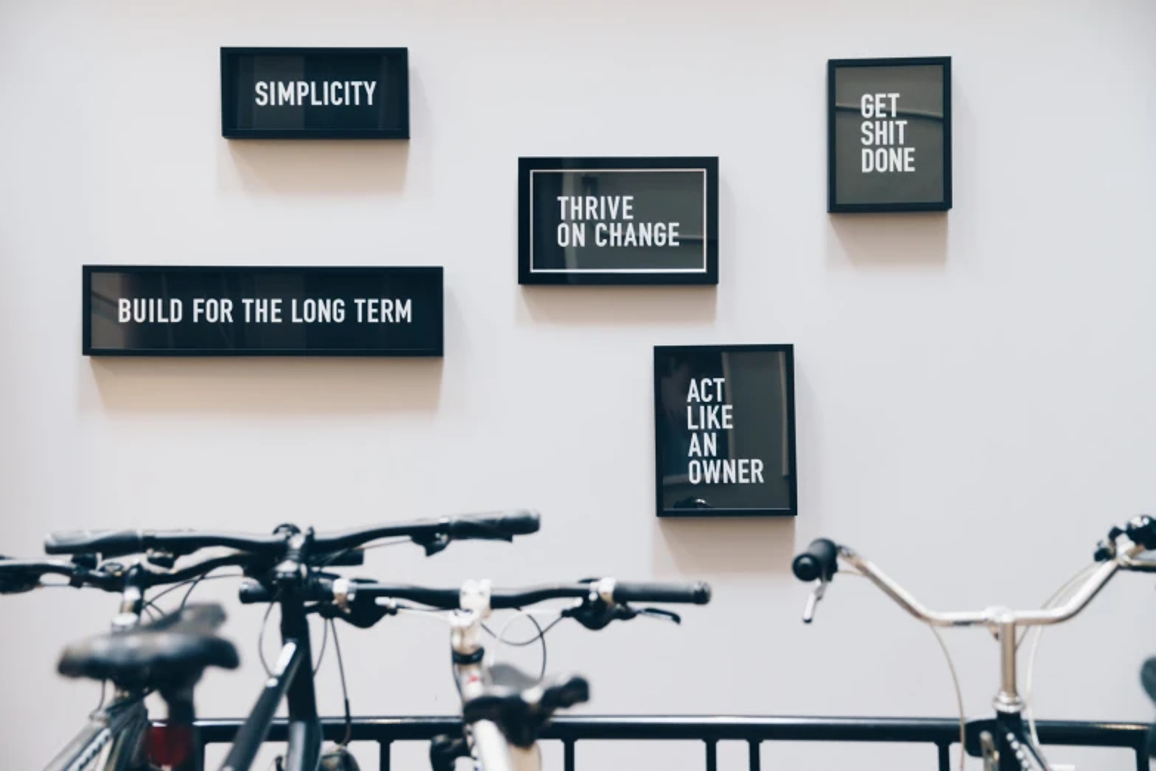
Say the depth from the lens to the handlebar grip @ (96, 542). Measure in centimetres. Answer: 128 centimetres
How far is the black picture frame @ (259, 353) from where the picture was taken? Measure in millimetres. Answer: 1935 millimetres
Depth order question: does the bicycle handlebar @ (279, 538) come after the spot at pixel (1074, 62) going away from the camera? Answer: No
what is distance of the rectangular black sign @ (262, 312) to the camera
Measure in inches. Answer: 76 inches
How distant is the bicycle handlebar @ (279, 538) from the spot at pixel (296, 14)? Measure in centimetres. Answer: 109 centimetres
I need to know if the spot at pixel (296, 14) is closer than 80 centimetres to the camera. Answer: No
